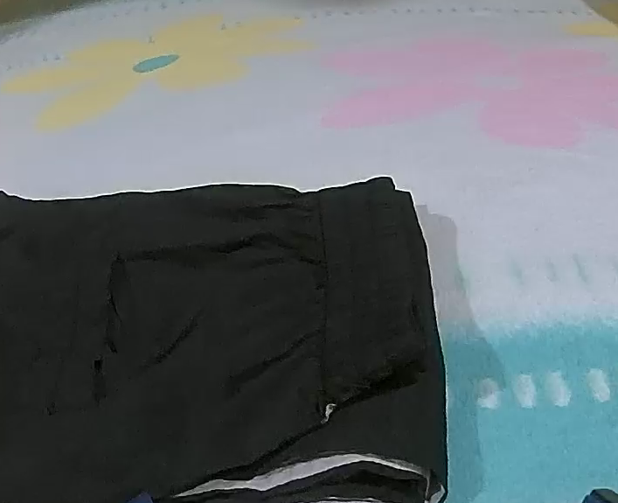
I'm trying to tell which is farther from the camera, the surface at (138, 399) or the surface at (547, 172).

Farther: the surface at (547, 172)

Give the depth of the surface at (512, 156) relative to the camera. (Unit: millimeters)

Roughly 440 millimeters.

What depth does the camera see the surface at (561, 415) at? (Unit: millimeters)

Looks like 264 millimeters.

How far does the surface at (431, 170) lie from the point of view of this shot? (Unit: millimeters)

Its depth is about 432 millimeters.

What is the distance between the camera and the surface at (264, 226)? (Unit: millimeters)

About 344 millimeters from the camera.

what is distance of the surface at (112, 461) to the camera
(Unit: millimeters)

Looks like 241 millimeters.

